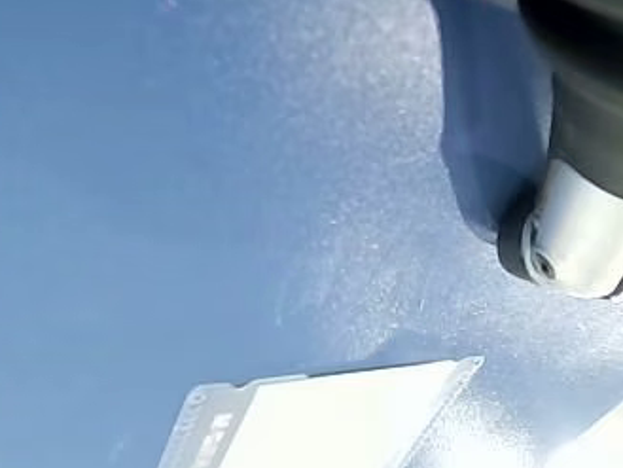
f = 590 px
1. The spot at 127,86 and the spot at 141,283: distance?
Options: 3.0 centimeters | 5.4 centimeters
3.0 centimeters
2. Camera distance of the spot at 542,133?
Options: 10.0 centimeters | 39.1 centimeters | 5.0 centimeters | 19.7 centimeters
10.0 centimeters
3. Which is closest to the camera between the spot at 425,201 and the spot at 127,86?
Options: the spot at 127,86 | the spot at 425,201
the spot at 127,86
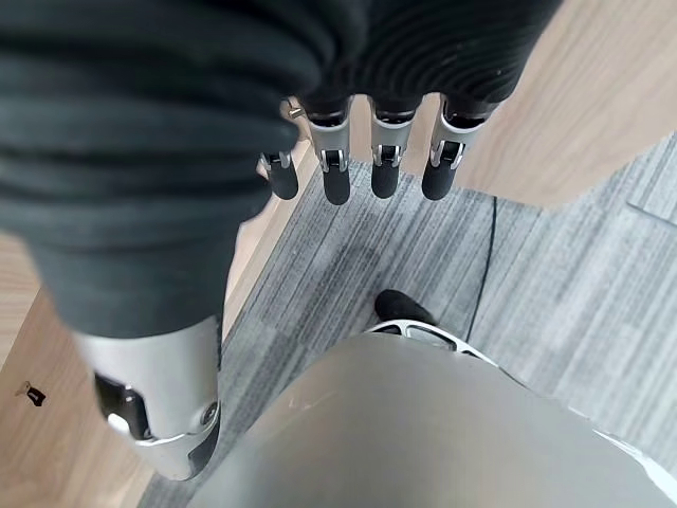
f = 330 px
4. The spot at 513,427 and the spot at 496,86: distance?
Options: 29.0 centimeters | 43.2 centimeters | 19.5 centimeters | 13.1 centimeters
13.1 centimeters
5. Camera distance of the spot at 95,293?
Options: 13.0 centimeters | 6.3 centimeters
6.3 centimeters
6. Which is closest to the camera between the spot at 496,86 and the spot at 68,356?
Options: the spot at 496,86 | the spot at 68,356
the spot at 496,86
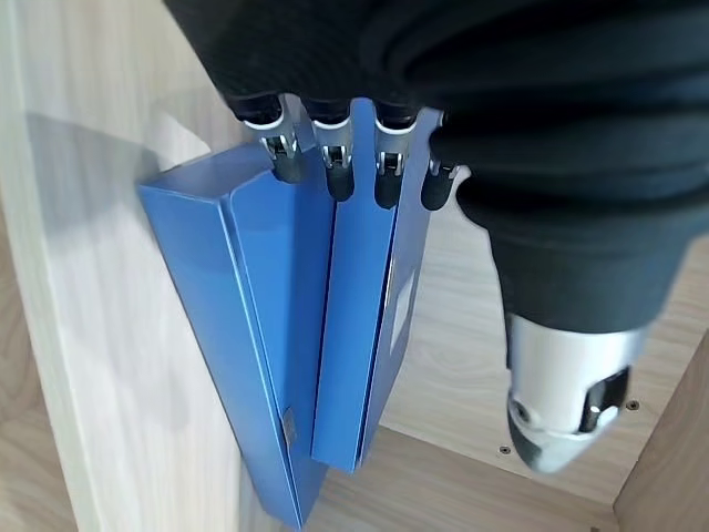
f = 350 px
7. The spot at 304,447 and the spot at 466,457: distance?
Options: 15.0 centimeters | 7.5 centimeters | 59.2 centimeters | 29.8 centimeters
29.8 centimeters
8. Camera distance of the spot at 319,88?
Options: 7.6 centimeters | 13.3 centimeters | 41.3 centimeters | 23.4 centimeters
7.6 centimeters
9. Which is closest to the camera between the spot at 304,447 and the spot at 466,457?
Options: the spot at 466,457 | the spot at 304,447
the spot at 304,447
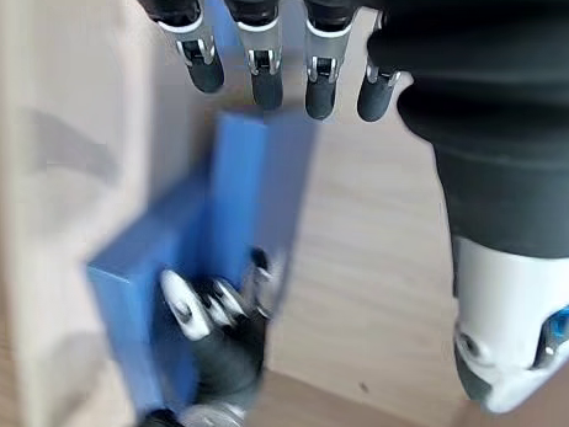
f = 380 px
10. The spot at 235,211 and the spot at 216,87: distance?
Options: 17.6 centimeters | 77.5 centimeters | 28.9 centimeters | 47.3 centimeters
17.6 centimeters
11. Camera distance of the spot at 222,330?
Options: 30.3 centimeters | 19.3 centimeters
30.3 centimeters
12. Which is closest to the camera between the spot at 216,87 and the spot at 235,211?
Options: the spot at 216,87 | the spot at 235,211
the spot at 216,87
